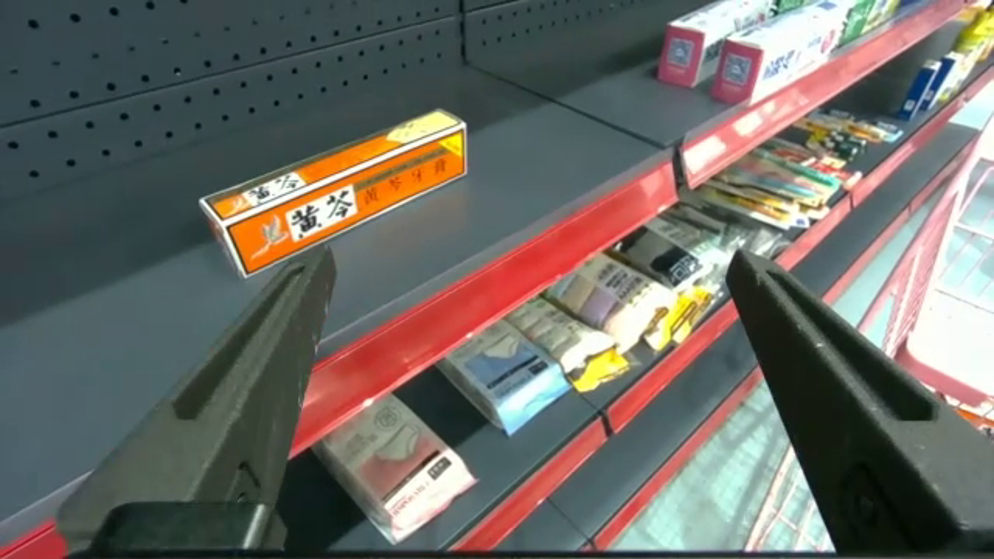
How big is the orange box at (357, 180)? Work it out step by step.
True span ~ 18.8 cm
Endpoints: (220, 240), (466, 134)
Span in the image = sqrt((466 - 220)**2 + (240 - 134)**2) = 268 px
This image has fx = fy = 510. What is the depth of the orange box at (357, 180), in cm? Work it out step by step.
Distance from the camera = focal length * true span / span in the image = 510 * 18.8 / 268 = 35.8 cm
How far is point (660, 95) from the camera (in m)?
0.54
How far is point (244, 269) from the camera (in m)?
0.33
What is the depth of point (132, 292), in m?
0.33
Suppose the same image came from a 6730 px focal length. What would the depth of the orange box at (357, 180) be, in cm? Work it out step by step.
Distance from the camera = focal length * true span / span in the image = 6730 * 18.8 / 268 = 472.1 cm
